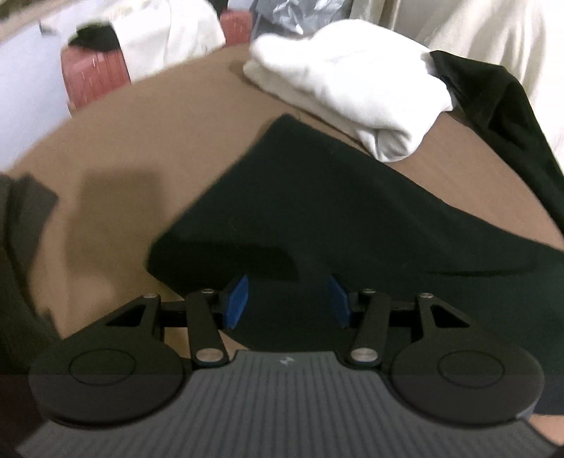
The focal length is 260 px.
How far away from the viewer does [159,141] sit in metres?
0.267

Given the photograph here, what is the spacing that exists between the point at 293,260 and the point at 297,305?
3.8cm

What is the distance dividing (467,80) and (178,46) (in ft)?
1.778

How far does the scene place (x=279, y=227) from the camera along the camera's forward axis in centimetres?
22.8

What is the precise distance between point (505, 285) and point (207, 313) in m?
0.315

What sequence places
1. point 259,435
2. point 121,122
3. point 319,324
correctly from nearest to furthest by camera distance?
point 259,435 → point 319,324 → point 121,122

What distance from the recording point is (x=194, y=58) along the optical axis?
1.227 ft

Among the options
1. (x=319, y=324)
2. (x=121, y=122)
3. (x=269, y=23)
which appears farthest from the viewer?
(x=269, y=23)

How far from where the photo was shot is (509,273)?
22.8 centimetres

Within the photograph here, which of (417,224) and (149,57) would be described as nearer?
(417,224)

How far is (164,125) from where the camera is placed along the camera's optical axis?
280 mm

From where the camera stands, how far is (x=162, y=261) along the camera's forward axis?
0.200 metres

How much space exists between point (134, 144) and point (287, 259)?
0.735ft

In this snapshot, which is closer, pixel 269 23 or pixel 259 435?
pixel 259 435

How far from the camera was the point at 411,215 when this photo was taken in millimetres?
253

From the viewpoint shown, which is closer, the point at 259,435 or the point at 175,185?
the point at 259,435

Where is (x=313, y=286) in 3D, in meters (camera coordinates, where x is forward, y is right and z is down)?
(0.208, 0.023, 0.043)

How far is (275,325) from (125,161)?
9.26 inches

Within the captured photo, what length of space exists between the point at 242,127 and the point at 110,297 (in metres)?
0.230

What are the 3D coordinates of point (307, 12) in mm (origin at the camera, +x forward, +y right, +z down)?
(709, 80, -806)

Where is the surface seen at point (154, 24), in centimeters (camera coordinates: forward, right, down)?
(30.8, -22.9, -36.5)

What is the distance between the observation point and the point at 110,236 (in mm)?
207

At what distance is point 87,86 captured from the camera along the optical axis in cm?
30.4
